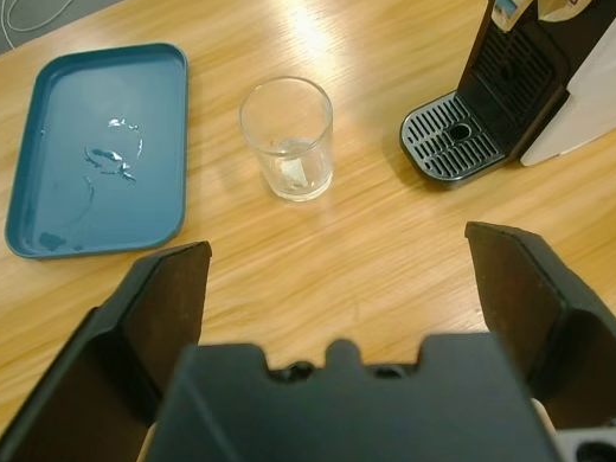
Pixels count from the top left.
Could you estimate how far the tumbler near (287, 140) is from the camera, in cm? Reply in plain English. The tumbler near (287, 140) lies at roughly 36.9cm from the camera.
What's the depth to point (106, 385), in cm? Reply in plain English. The camera sees point (106, 385) at a depth of 7.5cm.
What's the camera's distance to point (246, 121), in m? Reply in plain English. Point (246, 121) is at a depth of 0.299m.
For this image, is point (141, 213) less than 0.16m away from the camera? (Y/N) N
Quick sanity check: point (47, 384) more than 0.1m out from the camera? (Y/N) N
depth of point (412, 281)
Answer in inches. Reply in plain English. Point (412, 281) sits 12.0in from the camera.
